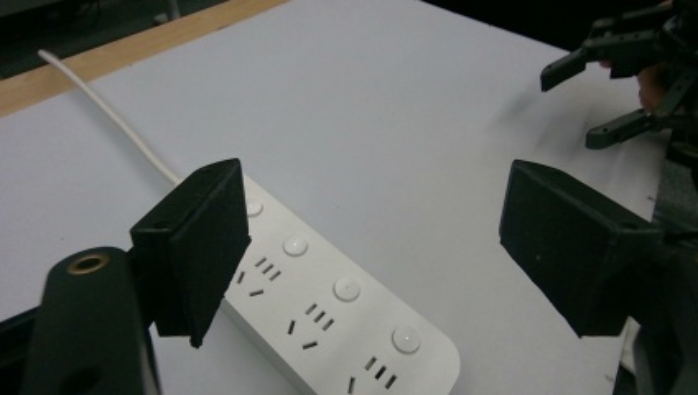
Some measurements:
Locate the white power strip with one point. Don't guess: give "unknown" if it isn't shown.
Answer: (330, 313)
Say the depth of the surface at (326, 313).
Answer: 7.7 in
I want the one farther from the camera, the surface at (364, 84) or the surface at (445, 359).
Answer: the surface at (364, 84)
